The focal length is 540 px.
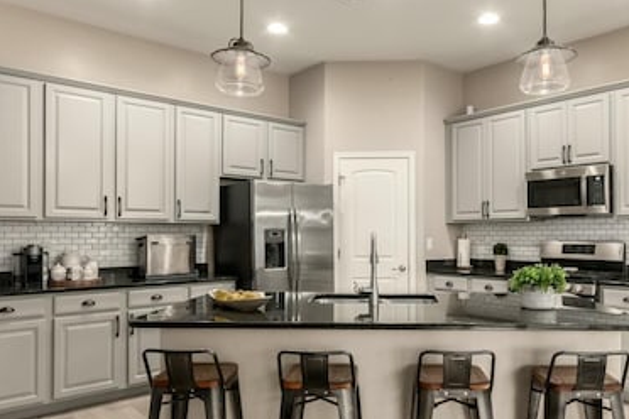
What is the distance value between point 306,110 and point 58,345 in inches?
131

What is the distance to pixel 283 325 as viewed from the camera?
8.12 feet

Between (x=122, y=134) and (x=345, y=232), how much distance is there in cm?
231

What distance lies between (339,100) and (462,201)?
1.70 meters

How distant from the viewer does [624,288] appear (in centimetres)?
396

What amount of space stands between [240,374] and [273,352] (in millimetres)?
199

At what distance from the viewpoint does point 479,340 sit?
2590mm

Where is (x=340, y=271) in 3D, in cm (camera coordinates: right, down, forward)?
(29, 65, 555)

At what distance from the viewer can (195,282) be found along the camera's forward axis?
4.80 metres

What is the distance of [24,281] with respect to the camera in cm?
436

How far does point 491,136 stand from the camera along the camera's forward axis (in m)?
5.36

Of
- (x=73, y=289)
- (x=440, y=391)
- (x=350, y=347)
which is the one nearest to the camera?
(x=440, y=391)

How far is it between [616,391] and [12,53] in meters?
4.79

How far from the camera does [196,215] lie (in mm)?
5236

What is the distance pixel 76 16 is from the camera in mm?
4708

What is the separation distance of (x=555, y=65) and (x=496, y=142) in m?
2.74

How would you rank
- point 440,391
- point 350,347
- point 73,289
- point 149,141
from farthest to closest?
1. point 149,141
2. point 73,289
3. point 350,347
4. point 440,391

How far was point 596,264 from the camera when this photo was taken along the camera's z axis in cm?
465

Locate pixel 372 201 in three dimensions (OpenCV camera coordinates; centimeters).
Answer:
(63, -8, 558)

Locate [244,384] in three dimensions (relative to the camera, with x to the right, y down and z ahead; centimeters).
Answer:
(-35, 89, 274)

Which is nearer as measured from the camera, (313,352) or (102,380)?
(313,352)

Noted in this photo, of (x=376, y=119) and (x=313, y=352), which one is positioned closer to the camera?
(x=313, y=352)

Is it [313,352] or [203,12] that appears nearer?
[313,352]
